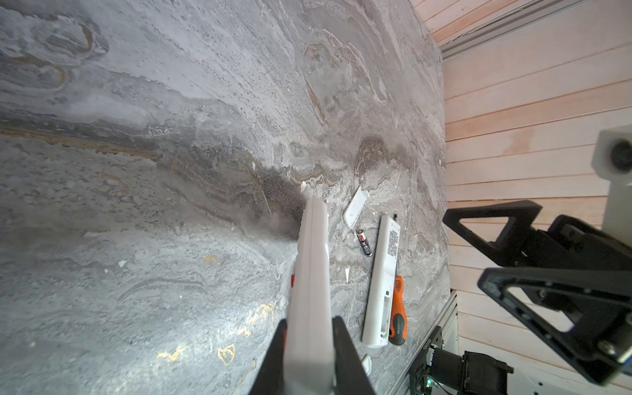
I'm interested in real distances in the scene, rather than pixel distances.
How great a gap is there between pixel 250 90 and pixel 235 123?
3.5 centimetres

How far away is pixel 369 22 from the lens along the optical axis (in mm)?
350

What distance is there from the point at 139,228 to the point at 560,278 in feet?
0.85

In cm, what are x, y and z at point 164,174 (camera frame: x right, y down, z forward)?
(-9.7, -1.9, 14.9)

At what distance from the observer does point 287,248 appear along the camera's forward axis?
8.82 inches

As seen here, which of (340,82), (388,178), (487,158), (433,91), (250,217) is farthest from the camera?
(487,158)

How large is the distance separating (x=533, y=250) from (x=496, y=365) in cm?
35.0

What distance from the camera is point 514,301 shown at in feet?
0.48

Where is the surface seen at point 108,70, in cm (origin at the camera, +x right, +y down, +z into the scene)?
(-11.8, -7.4, 13.0)

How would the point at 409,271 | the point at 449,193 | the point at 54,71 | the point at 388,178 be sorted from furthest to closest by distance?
the point at 449,193 → the point at 409,271 → the point at 388,178 → the point at 54,71

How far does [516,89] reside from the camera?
24.25 inches

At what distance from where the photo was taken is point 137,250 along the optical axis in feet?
0.45

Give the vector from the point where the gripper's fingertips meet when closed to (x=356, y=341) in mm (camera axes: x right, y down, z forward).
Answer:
(68, 129, 217)

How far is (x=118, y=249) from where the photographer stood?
132mm

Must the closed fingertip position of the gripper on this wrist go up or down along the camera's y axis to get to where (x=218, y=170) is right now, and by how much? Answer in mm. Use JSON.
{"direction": "up", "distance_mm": 76}

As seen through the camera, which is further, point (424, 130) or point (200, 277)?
point (424, 130)

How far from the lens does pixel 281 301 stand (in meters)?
0.22

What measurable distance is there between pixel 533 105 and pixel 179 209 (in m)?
0.86

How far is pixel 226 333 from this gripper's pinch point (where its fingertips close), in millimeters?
116

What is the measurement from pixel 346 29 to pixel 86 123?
0.31m

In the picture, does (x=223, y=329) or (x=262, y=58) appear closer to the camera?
(x=223, y=329)

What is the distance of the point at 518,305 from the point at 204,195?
228 mm

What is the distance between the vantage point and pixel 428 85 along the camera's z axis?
0.56m

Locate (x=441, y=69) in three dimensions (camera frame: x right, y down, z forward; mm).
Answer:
(391, -372, 655)

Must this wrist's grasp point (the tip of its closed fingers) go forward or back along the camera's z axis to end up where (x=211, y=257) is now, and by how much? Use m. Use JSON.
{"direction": "forward", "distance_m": 0.076}

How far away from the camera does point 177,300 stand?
15.3 centimetres

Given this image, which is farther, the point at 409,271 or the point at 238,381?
the point at 409,271
